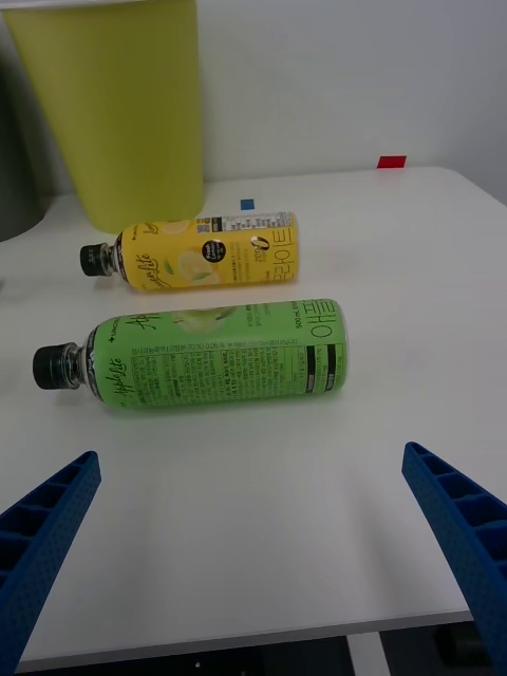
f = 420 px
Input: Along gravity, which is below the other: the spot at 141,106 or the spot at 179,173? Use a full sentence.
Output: The one that's lower is the spot at 179,173.
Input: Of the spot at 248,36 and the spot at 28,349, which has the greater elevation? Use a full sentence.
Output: The one that's higher is the spot at 248,36.
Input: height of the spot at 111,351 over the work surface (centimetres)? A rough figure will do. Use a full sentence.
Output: Measured up from the work surface, the spot at 111,351 is at 6 cm.
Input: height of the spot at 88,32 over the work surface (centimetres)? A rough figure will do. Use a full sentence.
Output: Measured up from the work surface, the spot at 88,32 is at 21 cm.
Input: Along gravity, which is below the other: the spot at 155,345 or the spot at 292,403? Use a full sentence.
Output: Of the spot at 155,345 and the spot at 292,403, the spot at 292,403 is lower.
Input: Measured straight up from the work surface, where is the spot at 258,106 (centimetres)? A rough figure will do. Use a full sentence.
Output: The spot at 258,106 is 10 cm above the work surface.
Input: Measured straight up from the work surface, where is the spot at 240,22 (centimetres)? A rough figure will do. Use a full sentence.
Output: Measured up from the work surface, the spot at 240,22 is at 20 cm.
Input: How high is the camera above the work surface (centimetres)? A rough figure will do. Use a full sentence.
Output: The camera is 22 cm above the work surface.
